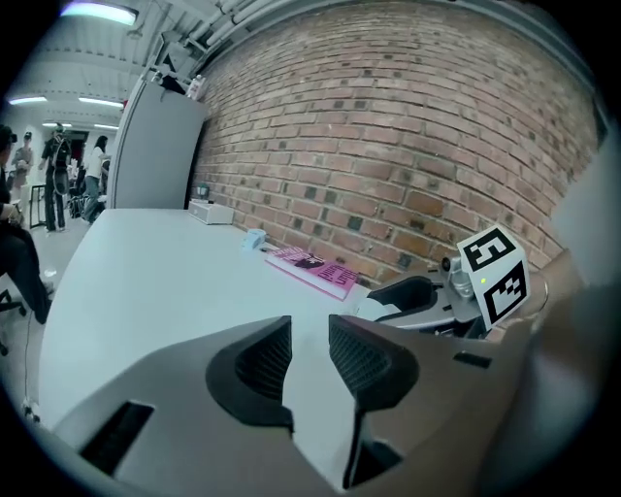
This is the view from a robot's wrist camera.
1. Is the distance from the camera to the surface at [390, 167] greater than the distance to the surface at [241, 168]?
(a) Yes (b) No
b
2. What's the depth to the surface at [248, 240]?
(a) 18 inches (b) 26 inches
a
3. Determine whether the surface at [276, 164] or the surface at [240, 323] is closer to the camera.
(a) the surface at [240, 323] (b) the surface at [276, 164]
a
4. In this image, is the surface at [378, 168] over 30 inches away from the camera?
(a) No (b) Yes
a
5. depth from camera for the surface at [188, 148]
(a) 48 inches (b) 17 inches (c) 28 inches (d) 10 inches
c
6. Estimate the real-world distance between the surface at [390, 167] and the surface at [188, 148].
(a) 47 inches (b) 88 inches
a
7. Please estimate how far the surface at [248, 240] lies from the surface at [276, 164].
(a) 13 inches (b) 28 inches (c) 19 inches
a
